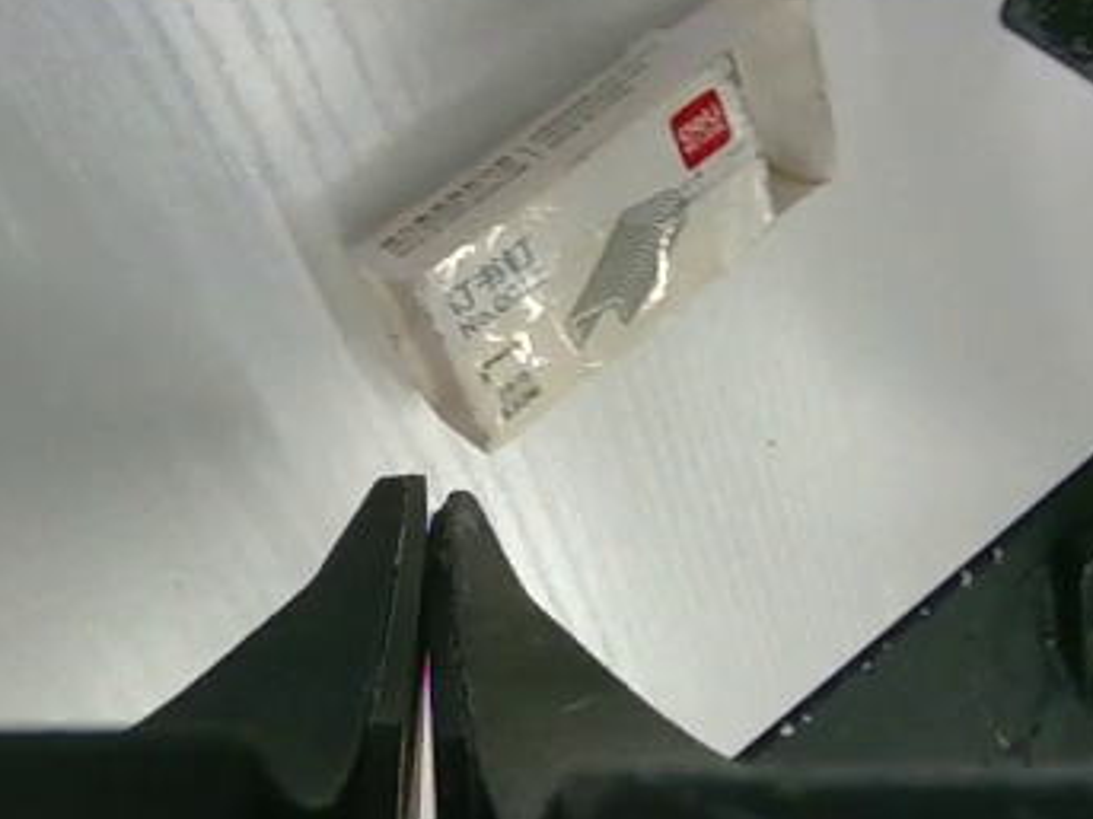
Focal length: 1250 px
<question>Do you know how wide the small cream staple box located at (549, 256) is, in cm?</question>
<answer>3.1 centimeters, roughly.</answer>
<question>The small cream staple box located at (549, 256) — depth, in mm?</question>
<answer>158 millimeters, roughly.</answer>
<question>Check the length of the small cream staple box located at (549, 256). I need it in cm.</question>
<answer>7.2 centimeters, roughly.</answer>
